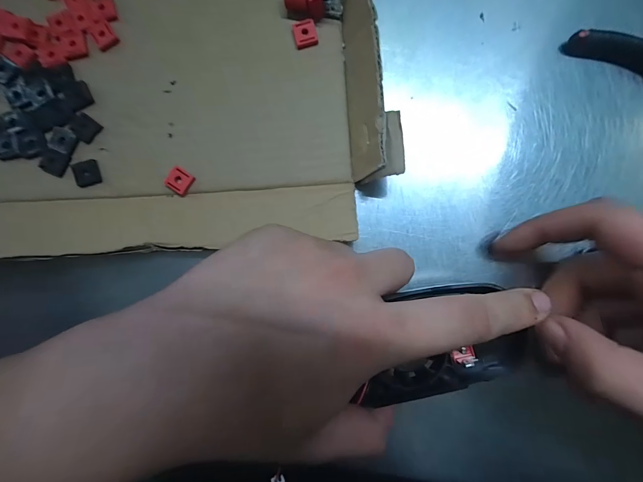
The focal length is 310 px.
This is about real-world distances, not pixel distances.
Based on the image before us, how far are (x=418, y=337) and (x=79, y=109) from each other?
0.728ft

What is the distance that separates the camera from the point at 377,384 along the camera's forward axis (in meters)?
0.151

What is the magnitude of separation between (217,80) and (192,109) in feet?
0.087

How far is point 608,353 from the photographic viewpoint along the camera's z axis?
0.121 meters

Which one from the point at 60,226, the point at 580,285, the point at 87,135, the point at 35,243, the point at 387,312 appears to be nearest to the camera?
the point at 387,312

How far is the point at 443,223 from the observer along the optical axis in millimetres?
182

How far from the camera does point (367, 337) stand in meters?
0.111

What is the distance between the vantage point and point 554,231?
149mm

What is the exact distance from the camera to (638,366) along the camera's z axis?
0.115 metres

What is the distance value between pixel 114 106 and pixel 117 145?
0.023 meters

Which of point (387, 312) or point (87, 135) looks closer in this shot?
point (387, 312)

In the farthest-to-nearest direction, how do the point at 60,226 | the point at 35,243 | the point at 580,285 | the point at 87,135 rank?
1. the point at 60,226
2. the point at 35,243
3. the point at 87,135
4. the point at 580,285

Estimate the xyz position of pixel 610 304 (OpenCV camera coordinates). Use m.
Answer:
(0.155, 0.034, 0.165)

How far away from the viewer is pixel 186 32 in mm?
188

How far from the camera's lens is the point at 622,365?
0.117 meters

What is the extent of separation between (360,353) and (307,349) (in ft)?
0.064

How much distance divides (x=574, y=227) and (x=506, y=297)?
0.049 m

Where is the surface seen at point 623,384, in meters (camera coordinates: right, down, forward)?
(0.111, 0.053, 0.113)

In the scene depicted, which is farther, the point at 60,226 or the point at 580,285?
the point at 60,226

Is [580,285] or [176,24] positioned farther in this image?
[176,24]

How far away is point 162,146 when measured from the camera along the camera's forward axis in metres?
0.182

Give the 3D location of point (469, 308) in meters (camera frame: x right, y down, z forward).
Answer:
(0.059, 0.027, 0.122)

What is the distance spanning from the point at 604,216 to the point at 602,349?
0.186 feet
